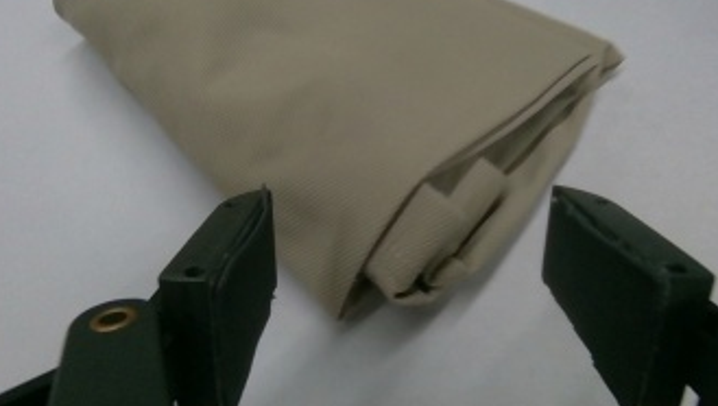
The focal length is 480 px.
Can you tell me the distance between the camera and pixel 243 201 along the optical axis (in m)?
0.092

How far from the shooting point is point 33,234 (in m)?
0.162

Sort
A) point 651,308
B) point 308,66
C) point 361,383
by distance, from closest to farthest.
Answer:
1. point 651,308
2. point 361,383
3. point 308,66

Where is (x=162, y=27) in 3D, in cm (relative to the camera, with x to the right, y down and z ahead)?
(-6.7, -6.0, 16.1)

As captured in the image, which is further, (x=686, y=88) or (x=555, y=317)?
(x=686, y=88)

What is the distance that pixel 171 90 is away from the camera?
0.155 metres

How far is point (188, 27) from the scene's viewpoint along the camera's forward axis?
0.159 m

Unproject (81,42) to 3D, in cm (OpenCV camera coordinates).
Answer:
(-12.7, -7.4, 21.5)

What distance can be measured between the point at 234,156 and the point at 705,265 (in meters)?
0.147

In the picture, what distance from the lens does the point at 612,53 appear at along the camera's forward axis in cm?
18.0

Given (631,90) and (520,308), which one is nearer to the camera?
(520,308)

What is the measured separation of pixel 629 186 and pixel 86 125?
204 mm

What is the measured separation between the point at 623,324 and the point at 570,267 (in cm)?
1.6

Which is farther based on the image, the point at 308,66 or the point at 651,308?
the point at 308,66

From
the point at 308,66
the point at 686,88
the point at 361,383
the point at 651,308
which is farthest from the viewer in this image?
the point at 686,88

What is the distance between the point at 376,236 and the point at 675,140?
12.3 centimetres

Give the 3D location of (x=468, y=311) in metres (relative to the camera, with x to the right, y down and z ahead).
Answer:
(0.032, 0.032, 0.140)

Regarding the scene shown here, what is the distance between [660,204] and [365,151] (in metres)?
0.102

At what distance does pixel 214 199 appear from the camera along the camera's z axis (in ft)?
0.543

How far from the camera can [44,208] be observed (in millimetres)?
168

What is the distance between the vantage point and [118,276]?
15.2 centimetres

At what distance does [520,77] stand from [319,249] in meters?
0.085

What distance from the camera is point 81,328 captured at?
0.208ft
